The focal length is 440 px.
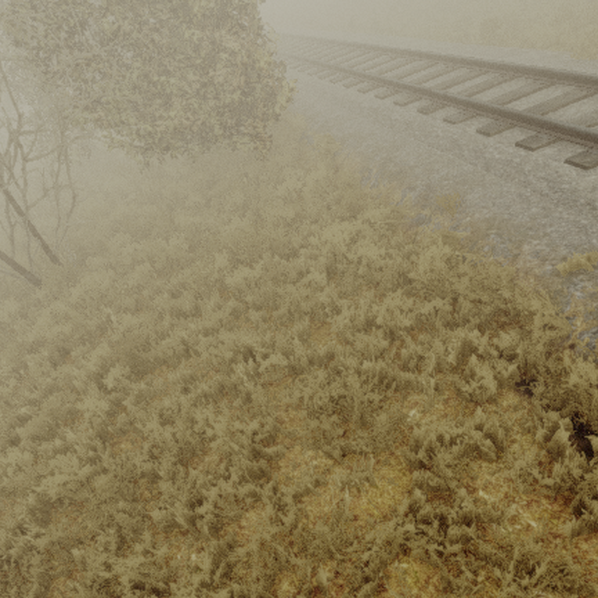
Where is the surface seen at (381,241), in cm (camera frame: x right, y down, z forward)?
(119, -80, 665)

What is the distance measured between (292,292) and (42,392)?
3.93m

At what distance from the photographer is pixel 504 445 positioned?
12.4 ft

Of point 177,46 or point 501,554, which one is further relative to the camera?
point 177,46

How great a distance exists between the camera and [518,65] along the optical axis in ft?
30.8

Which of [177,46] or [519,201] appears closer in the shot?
[519,201]

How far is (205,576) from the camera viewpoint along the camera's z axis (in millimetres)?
3267

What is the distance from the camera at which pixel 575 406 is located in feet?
12.9

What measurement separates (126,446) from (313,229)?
176 inches

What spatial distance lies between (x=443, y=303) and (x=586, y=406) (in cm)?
220

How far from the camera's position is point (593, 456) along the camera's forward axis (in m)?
3.73

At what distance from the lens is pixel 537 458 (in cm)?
364

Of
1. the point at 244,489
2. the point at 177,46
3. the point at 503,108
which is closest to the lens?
the point at 244,489

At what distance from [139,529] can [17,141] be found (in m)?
6.25

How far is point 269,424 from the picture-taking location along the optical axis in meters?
4.55

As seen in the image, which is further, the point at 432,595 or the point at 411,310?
the point at 411,310

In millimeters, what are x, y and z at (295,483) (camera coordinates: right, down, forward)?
(-35, 1740, 3965)

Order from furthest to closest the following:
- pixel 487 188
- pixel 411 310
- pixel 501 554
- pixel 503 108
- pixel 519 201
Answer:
pixel 503 108, pixel 487 188, pixel 519 201, pixel 411 310, pixel 501 554

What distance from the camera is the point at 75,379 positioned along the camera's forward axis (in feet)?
19.2

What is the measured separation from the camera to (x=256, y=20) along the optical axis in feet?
33.7

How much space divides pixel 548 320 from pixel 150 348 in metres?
4.92

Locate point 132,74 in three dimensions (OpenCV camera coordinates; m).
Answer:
(-3.06, -4.04, 8.58)
